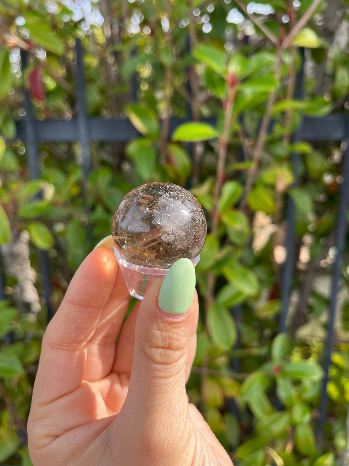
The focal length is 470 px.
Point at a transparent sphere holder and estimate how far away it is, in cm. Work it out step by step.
Pixel: (141, 275)
Edges: (123, 276), (196, 263)
Size in pixels = √((196 - 123)² + (276 - 263)²) = 74 px
Real size ≈ 2.6 cm
Depth = focal length × real size / size in pixels = 470 × 2.6 / 74 = 16.5 cm
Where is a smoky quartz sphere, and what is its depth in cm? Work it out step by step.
Pixel: (159, 225)
Edges: (111, 231), (205, 219)
Size in pixels = √((205 - 111)² + (231 - 219)²) = 95 px
Real size ≈ 3.1 cm
Depth = focal length × real size / size in pixels = 470 × 3.1 / 95 = 15.3 cm
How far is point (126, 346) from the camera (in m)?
0.211
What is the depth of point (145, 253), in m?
0.152
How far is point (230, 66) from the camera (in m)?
0.225
